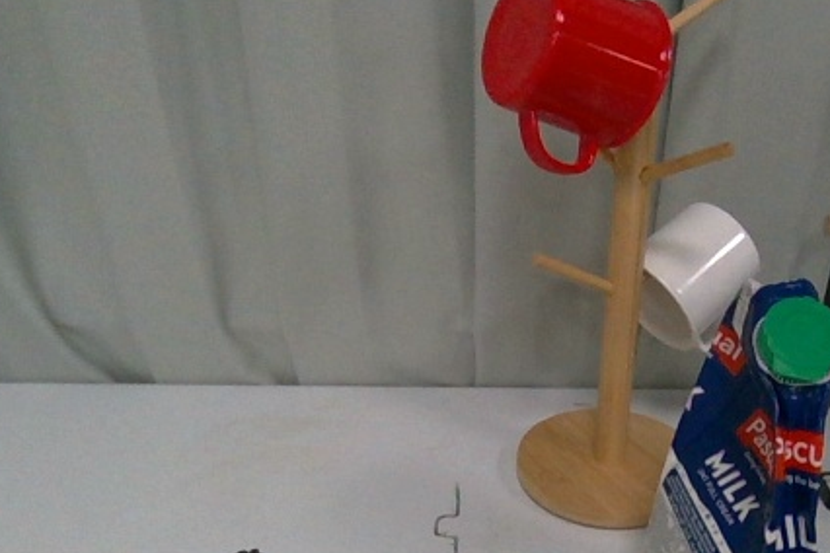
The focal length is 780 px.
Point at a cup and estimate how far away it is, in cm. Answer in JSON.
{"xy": [575, 53], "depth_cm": 35.4}
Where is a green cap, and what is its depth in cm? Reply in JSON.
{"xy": [801, 339], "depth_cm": 28.0}
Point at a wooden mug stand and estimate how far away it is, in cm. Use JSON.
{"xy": [589, 462], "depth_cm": 53.1}
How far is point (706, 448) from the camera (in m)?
0.356
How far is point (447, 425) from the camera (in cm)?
59.6
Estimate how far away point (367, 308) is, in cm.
58.6
